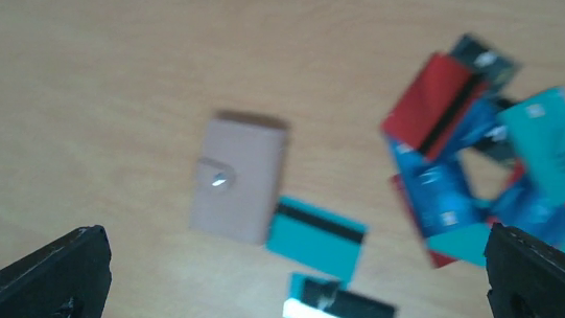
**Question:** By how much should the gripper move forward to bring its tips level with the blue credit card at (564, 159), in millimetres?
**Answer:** Ignoring sideways offset, the blue credit card at (564, 159) is ahead of the fingertips along the gripper's pointing direction by 209 mm.

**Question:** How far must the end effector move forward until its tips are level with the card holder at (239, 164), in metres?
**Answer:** For the fingertips to be even with the card holder at (239, 164), the arm must advance 0.247 m.

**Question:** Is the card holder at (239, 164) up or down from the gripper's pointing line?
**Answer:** To aim directly at the card holder at (239, 164), the end effector must shift, in its own frame, down.

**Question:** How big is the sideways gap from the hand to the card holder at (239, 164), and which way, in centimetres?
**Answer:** Laterally, the card holder at (239, 164) lies away from the gripper tips by 5.3 cm to the left.

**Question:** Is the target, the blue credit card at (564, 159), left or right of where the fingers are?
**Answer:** The side of the gripper that the blue credit card at (564, 159) is on is the right.

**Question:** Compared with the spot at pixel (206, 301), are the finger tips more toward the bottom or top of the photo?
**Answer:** The finger tips are closer to the top edge than the spot at pixel (206, 301).

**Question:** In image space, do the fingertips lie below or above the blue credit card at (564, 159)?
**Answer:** In the image, the fingertips are below the blue credit card at (564, 159).

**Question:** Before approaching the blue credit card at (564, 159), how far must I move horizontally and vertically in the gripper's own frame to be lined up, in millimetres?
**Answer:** To center the blue credit card at (564, 159) on the tool axis, the gripper moves 217 mm to the right and 113 mm down.

